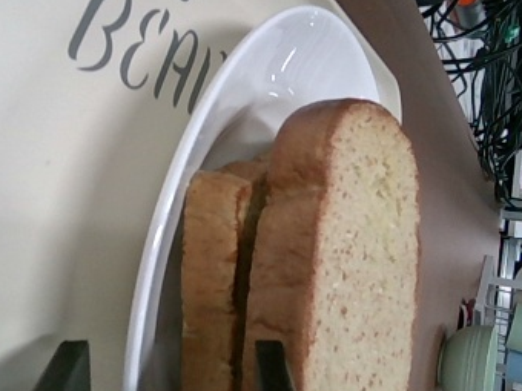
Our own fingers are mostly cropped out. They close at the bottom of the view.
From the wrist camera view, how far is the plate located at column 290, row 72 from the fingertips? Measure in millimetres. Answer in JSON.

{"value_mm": 125}

